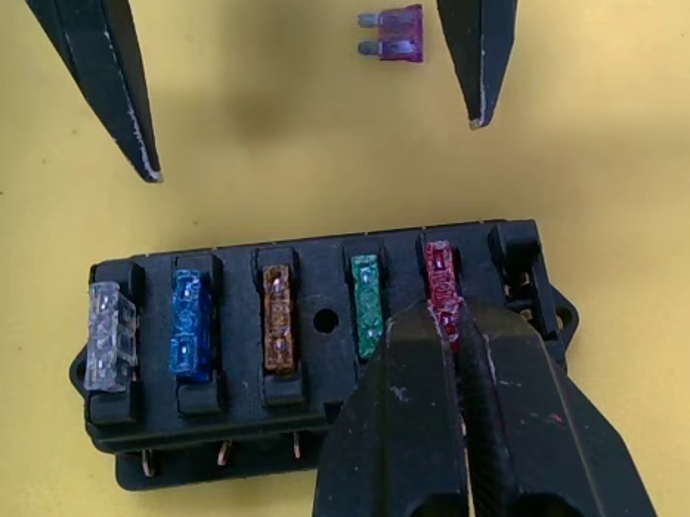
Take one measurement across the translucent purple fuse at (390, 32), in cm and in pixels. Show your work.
True size ≈ 1.5 cm
Endpoints: (390, 9), (390, 61)
Size in the image = 61 − 9 = 52 px
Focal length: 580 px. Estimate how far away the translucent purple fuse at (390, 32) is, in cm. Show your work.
Distance = focal length × true size ÷ size in the image = 580 × 1.5 ÷ 52 = 16.7 cm
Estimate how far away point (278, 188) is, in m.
0.155
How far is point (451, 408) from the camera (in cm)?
6.7
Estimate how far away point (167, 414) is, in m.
0.108
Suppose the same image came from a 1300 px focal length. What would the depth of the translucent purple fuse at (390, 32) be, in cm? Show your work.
Distance = focal length × true size ÷ size in the image = 1300 × 1.5 ÷ 52 = 37.5 cm
